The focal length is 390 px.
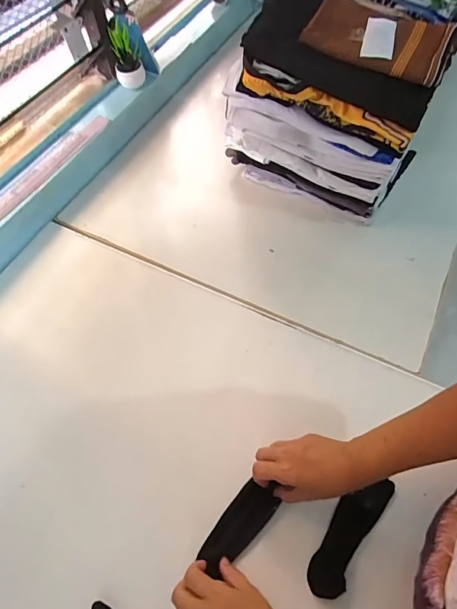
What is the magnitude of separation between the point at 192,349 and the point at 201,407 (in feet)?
0.297

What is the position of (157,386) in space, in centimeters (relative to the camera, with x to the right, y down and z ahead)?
(-10.6, 12.4, 58.5)

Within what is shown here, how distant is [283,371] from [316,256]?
0.731 feet

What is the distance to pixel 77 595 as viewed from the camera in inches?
17.66

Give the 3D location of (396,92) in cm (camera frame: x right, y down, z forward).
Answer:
(23.1, -29.1, 52.6)

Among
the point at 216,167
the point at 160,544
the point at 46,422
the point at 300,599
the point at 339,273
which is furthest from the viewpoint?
the point at 216,167

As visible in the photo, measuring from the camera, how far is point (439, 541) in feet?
1.220

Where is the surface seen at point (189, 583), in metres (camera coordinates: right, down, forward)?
(-0.041, 0.298, 0.413)

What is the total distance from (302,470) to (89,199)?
2.107 ft

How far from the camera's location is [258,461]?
462 millimetres

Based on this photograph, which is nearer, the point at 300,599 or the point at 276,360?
the point at 300,599

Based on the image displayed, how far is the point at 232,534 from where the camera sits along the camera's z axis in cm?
47.5

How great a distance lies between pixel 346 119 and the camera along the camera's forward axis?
0.550 metres

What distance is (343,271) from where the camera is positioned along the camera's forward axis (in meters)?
0.664

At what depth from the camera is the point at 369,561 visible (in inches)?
17.74

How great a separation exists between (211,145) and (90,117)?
0.263 meters

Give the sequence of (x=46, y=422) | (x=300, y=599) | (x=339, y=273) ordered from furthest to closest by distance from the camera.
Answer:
(x=339, y=273)
(x=46, y=422)
(x=300, y=599)

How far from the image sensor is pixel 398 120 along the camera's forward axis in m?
0.546

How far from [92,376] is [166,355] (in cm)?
11.5

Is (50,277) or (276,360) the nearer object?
(276,360)

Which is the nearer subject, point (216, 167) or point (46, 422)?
point (46, 422)

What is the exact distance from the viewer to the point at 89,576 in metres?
0.459

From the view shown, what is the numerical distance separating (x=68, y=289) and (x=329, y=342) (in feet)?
1.501
